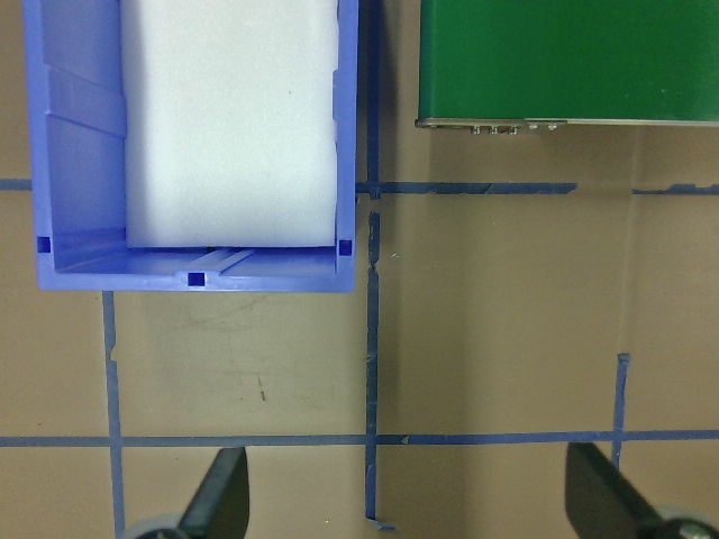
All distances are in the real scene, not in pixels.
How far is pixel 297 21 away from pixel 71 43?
164mm

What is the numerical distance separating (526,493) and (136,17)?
1.782 ft

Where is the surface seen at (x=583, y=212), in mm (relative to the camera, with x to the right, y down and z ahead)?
(197, -51, 467)

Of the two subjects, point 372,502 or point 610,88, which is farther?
point 372,502

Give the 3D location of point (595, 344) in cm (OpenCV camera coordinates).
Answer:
(21.6, 6.9, 48.4)

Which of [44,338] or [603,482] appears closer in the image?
[603,482]

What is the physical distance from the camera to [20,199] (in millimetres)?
454

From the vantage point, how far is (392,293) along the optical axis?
1.554 feet

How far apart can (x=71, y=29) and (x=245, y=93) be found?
0.125 m

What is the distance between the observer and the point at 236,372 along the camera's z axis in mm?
481

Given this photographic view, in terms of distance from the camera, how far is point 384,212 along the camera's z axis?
463mm

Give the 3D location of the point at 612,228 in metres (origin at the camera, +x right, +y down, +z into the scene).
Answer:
(0.225, -0.038, 0.470)

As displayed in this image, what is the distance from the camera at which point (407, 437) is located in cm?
49.3

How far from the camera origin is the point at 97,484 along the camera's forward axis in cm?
49.3

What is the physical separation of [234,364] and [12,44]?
0.332m

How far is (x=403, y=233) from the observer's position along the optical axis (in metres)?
0.466

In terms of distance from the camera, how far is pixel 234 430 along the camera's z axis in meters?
0.488

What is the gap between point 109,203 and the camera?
397 millimetres

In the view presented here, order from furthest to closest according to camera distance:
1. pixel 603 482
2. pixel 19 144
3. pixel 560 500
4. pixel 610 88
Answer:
pixel 560 500 → pixel 19 144 → pixel 610 88 → pixel 603 482

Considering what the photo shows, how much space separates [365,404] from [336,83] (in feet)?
0.965

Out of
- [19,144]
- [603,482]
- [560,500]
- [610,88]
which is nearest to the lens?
[603,482]

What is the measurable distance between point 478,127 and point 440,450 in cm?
29.8

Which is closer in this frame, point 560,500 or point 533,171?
point 533,171
